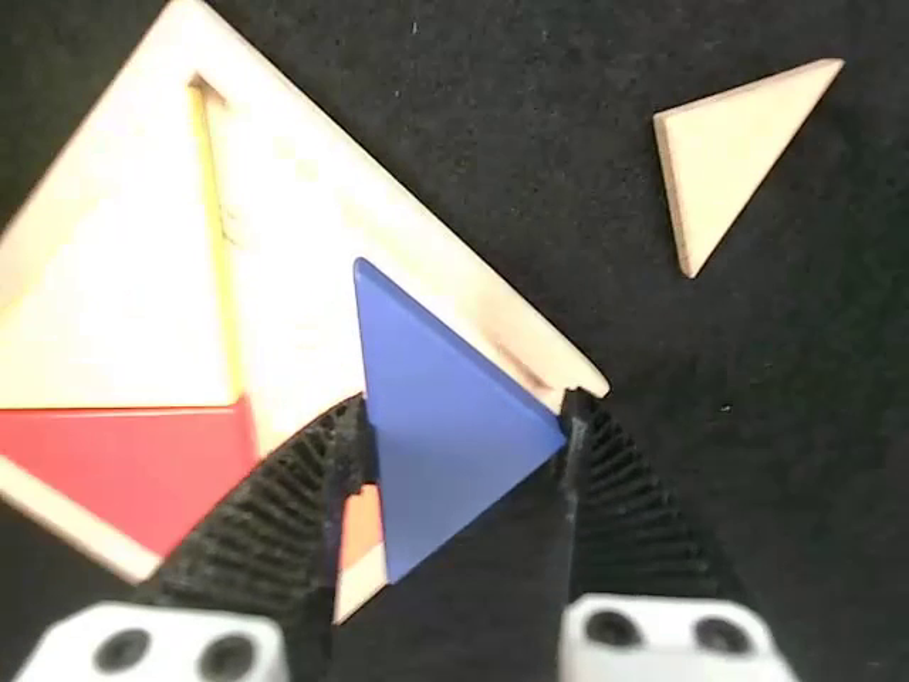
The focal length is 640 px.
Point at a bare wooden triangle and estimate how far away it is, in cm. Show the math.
Location: (739, 142)
Edge pixels: (677, 107), (769, 171)
Size in pixels = √((769 - 677)² + (171 - 107)²) = 112 px
Real size ≈ 2.3 cm
Depth = focal length · real size / size in pixels = 640 · 2.3 / 112 = 13.1 cm
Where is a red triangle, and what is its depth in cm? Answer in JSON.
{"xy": [129, 455], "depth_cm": 15.6}
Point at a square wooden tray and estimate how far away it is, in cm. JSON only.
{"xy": [316, 159], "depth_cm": 13.4}
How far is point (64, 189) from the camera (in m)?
0.133
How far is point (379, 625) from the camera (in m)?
0.185
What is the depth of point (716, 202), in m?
0.133
